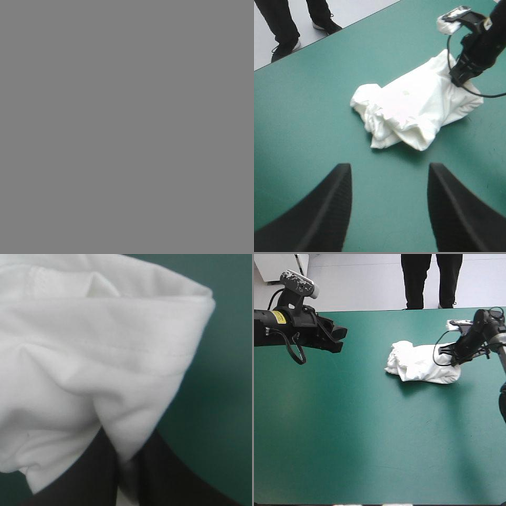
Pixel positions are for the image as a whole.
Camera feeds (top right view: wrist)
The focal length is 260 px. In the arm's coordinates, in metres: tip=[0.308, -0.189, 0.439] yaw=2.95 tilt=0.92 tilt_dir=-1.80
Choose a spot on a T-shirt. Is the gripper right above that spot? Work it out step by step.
T-shirt: pixel (412, 105)
Going straight down, the gripper lands at: (384, 250)
Gap right in the image ≈ 0.057 m
Gap up in the image ≈ 0.239 m
Image right, in the arm's axes = (cos(yaw), sin(yaw)) = (cos(2.95), sin(2.95)) = (-0.982, 0.190)
Image up, in the arm's axes = (-sin(yaw), cos(yaw)) = (-0.190, -0.982)
Move = gap right * image right + gap up * image up = 0.057 * (-0.982, 0.190) + 0.239 * (-0.190, -0.982) = (-0.101, -0.224) m
New position = tip + move = (0.308, -0.189) + (-0.101, -0.224) = (0.207, -0.413) m
Distance to move = sqrt((-0.101)^2 + (-0.224)^2) = 0.246 m
Lined up (within 0.02 m)? 0.246 >= 0.02, so no
